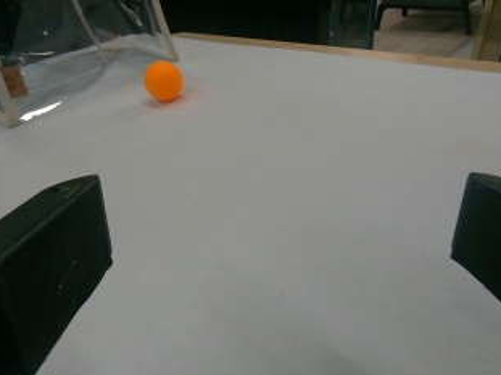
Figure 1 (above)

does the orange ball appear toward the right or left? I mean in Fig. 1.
left
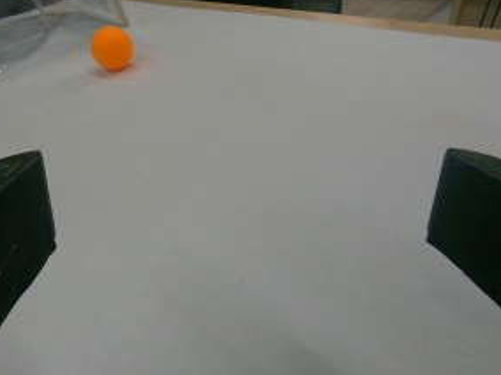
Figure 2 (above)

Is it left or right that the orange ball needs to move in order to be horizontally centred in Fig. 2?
right
